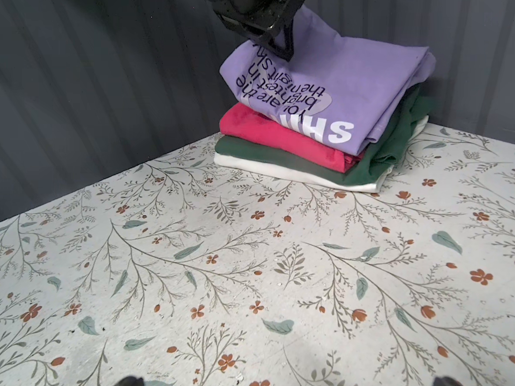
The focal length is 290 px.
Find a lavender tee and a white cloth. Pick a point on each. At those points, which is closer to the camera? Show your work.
Lavender tee: pixel (333, 93), depth: about 38.0 cm
White cloth: pixel (257, 167), depth: about 42.7 cm
Depths: 38.0 < 42.7
Answer: lavender tee
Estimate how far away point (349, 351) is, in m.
0.22
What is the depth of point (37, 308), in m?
0.30
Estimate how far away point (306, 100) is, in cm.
37.9
